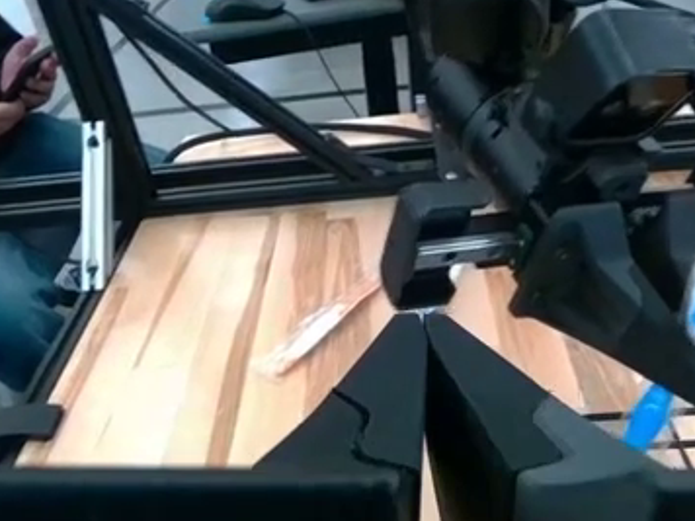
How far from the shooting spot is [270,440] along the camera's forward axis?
40.2 cm

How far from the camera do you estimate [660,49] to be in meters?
0.223

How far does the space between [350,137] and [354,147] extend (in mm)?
57

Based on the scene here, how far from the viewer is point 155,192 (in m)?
0.636

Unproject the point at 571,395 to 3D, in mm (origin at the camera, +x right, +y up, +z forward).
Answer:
(141, -85, 399)

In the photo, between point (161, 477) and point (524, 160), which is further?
point (524, 160)

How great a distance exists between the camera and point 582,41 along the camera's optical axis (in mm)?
232

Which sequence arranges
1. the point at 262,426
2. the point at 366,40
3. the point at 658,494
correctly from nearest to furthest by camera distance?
the point at 658,494
the point at 262,426
the point at 366,40

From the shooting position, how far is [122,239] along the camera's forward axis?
1.985 ft

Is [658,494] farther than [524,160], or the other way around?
[524,160]

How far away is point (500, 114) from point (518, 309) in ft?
0.290

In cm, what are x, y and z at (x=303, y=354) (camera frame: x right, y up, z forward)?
(-3.1, -6.6, 45.6)

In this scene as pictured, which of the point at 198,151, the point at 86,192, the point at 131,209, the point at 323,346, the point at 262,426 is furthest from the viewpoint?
the point at 198,151

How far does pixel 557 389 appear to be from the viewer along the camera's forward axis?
403 millimetres

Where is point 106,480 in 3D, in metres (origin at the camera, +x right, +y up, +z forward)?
(-0.013, -0.012, 0.035)

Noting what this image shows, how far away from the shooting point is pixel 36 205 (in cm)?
64.2

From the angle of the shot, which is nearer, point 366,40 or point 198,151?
point 198,151

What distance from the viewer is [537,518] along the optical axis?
2.10 inches

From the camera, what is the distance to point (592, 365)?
1.360 ft

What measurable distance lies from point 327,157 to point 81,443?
0.318 metres

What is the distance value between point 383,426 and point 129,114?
57.0 centimetres

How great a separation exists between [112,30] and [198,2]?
51.4 cm

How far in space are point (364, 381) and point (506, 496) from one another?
0.023m
